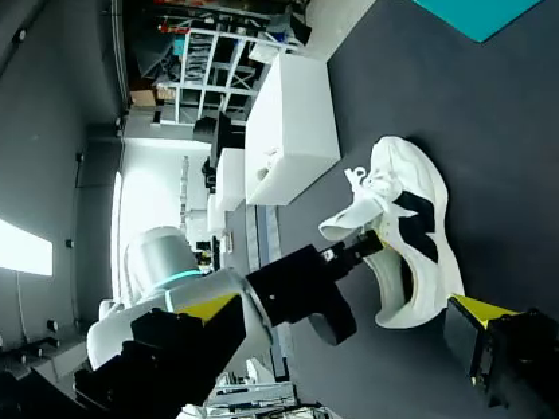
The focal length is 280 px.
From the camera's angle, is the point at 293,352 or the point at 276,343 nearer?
the point at 293,352

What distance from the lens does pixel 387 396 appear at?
44.9 cm

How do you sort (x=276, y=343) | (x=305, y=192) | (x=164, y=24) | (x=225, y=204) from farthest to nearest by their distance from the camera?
(x=164, y=24) → (x=225, y=204) → (x=276, y=343) → (x=305, y=192)

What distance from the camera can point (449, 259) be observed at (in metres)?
0.321

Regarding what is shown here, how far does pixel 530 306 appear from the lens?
0.212 m

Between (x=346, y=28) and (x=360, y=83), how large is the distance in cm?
206.6

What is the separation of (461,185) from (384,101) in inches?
9.36

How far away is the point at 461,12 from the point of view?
0.221m

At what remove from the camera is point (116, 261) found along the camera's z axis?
4.232m

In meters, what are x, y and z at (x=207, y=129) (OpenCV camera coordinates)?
(-1.310, -1.365, 4.739)

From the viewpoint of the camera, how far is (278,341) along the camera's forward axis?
126.3 cm

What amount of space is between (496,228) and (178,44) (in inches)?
149.00

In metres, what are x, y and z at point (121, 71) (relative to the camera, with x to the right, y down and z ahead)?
(-2.846, -2.211, 3.867)

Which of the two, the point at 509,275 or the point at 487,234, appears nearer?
the point at 509,275

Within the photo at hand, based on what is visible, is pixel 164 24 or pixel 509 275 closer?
pixel 509 275

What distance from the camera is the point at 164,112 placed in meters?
4.889

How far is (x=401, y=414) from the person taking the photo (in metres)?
0.406

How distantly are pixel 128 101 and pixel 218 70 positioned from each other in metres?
2.003

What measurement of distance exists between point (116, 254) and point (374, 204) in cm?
498.3

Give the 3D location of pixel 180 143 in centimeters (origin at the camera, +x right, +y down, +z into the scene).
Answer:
(-186.9, -117.7, 491.2)

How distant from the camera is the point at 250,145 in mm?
949

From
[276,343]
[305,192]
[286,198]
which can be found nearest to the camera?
[305,192]

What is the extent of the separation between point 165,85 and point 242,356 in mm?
4332
